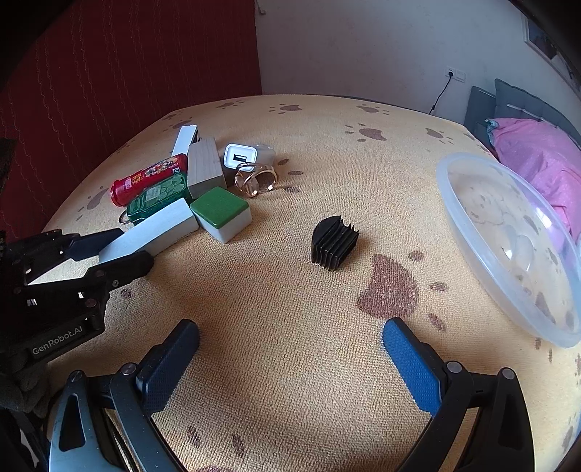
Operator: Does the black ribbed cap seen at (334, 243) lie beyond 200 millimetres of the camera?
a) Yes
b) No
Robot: b)
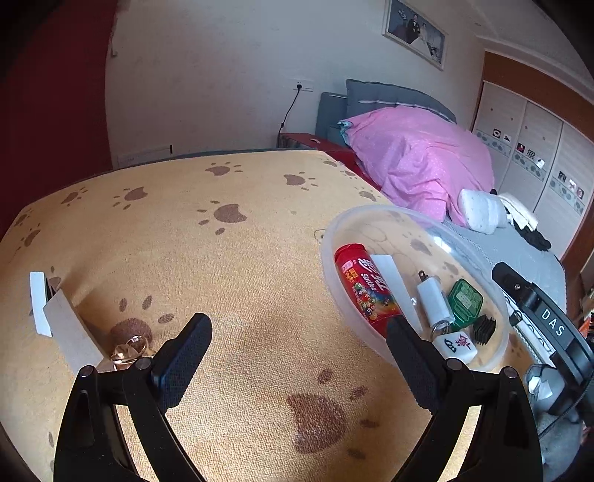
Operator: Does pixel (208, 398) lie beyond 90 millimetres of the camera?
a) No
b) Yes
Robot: b)
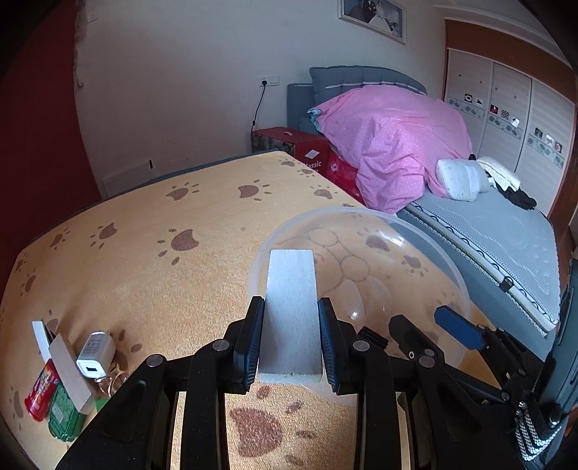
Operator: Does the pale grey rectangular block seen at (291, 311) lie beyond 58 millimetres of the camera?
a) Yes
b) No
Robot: a)
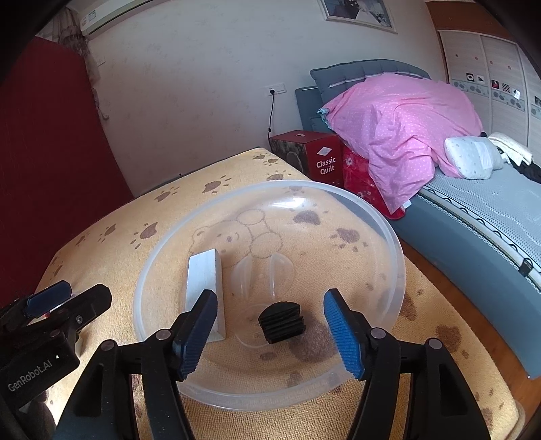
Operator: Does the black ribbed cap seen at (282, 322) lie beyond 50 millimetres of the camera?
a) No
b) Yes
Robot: b)
